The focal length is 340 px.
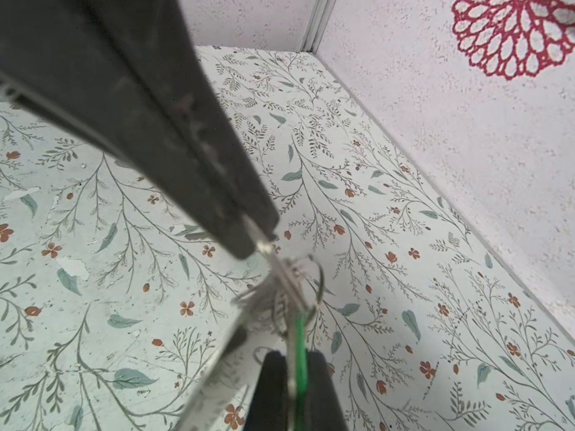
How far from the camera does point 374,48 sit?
2.215 feet

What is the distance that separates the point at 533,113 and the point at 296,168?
0.348 meters

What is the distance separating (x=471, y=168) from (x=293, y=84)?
0.353 metres

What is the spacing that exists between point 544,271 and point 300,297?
567 millimetres

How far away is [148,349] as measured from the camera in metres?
0.301

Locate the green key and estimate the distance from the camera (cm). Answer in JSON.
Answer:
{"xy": [300, 337], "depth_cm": 8.8}

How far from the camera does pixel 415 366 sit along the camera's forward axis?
1.202 feet

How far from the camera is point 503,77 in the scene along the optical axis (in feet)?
1.620

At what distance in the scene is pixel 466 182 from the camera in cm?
57.7

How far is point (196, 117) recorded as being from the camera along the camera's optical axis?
0.194ft

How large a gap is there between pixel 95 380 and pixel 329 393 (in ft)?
0.859

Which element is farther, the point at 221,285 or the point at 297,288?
the point at 221,285

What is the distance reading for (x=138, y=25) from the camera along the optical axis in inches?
2.01

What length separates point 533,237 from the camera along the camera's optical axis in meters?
0.509

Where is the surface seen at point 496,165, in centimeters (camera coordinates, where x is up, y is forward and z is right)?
(7.6, 52.9, 33.0)

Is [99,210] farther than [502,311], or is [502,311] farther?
[502,311]

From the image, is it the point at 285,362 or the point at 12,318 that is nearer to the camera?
the point at 285,362

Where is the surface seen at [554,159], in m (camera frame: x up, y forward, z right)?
(0.075, 0.464, 0.373)
